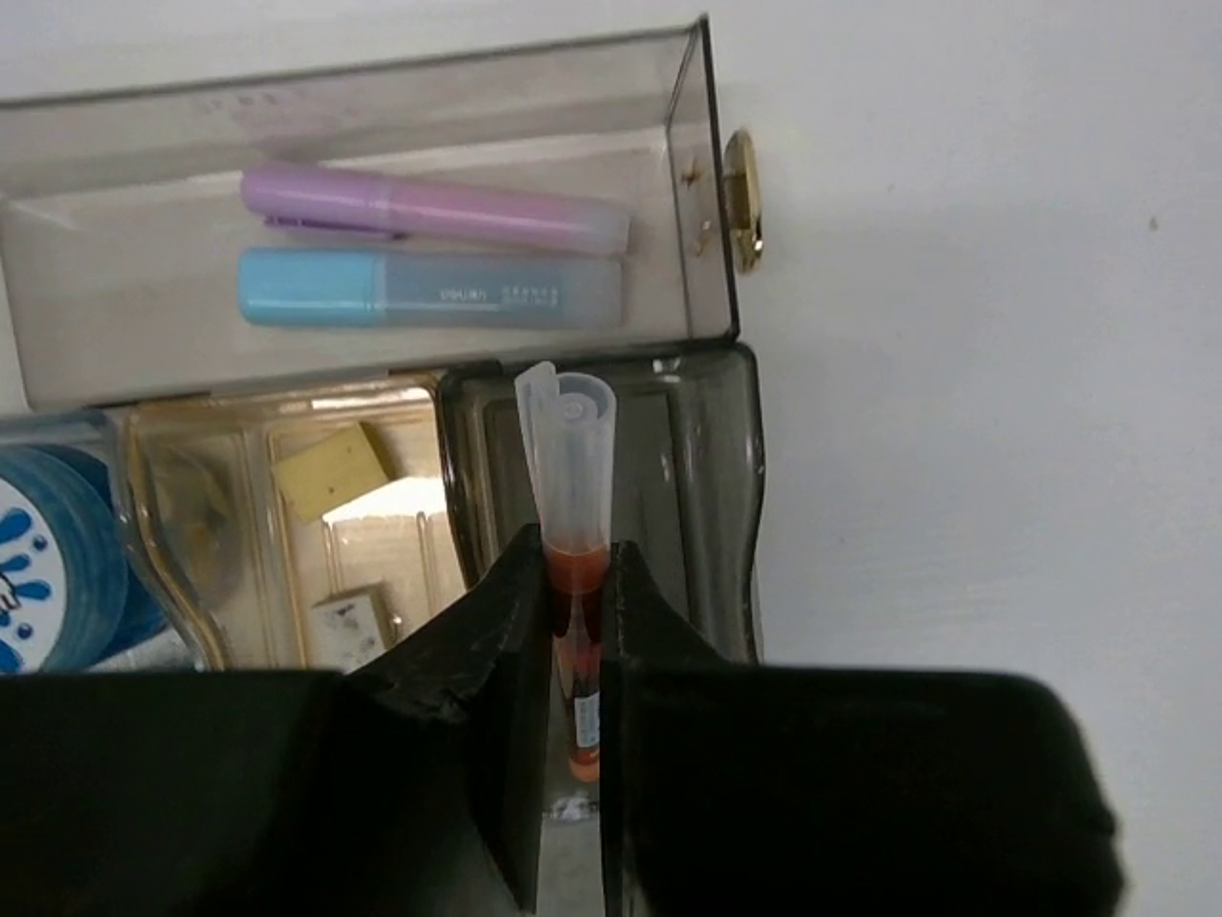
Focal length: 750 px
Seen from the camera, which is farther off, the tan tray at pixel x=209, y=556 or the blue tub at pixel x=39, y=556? the tan tray
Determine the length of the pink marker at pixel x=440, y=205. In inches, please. 4.6 inches
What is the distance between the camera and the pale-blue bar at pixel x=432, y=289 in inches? 9.0 inches
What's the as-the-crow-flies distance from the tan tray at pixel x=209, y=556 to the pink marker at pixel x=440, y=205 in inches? 5.0 inches
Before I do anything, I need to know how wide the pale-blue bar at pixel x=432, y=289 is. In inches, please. 0.9 inches
